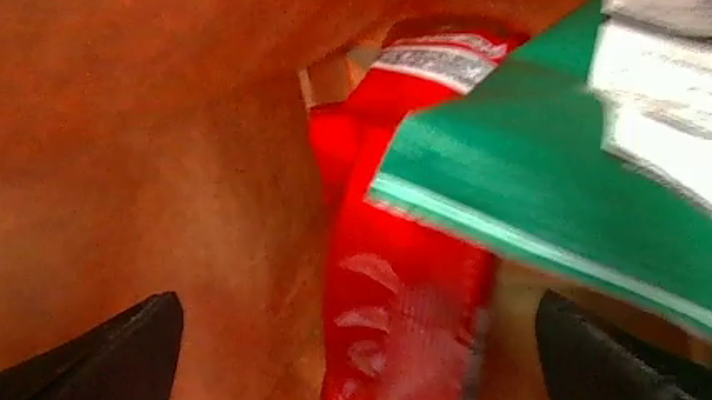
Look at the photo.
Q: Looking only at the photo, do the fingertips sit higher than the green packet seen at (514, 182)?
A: no
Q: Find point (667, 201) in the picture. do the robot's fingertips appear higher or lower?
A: lower
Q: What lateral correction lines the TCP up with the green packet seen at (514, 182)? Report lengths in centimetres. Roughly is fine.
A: right 3
